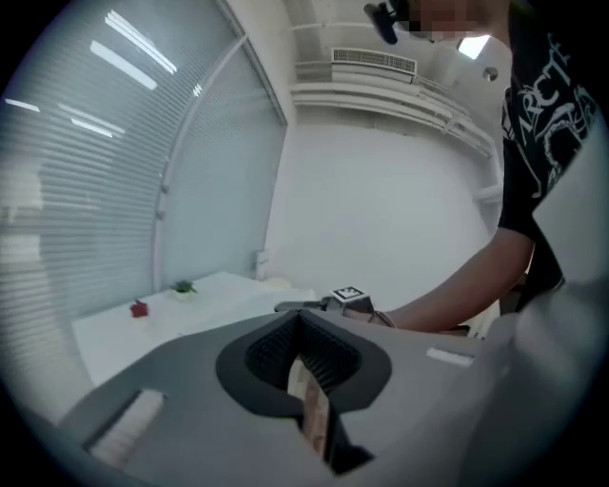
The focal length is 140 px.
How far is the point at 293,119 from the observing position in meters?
1.711

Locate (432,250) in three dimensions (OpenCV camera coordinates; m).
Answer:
(1.761, 0.114, 1.596)

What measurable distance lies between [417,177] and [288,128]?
6.286 ft

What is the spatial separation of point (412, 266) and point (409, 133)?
2060mm

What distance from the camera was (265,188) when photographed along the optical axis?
1420mm

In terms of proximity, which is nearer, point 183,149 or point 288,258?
point 183,149

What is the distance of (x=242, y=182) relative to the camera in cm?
101.1

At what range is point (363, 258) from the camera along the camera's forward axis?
1.713 m

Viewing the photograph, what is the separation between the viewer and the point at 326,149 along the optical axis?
1.785 metres

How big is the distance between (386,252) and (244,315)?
1750 mm

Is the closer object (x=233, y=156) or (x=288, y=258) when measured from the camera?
(x=233, y=156)

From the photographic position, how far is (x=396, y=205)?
1.666 metres

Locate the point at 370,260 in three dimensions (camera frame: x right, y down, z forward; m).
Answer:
(0.827, 0.223, 1.703)

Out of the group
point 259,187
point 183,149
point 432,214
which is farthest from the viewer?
point 432,214

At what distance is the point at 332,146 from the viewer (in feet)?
5.831

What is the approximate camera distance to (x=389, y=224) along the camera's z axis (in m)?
1.676

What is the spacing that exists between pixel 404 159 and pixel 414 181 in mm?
354

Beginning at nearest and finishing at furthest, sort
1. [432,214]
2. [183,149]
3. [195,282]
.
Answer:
[183,149], [195,282], [432,214]

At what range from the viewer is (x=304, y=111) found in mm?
1840

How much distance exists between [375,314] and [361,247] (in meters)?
1.591

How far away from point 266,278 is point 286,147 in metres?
1.759

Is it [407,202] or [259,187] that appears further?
[407,202]

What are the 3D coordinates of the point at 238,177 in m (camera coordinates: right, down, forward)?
(-0.490, -0.482, 0.953)
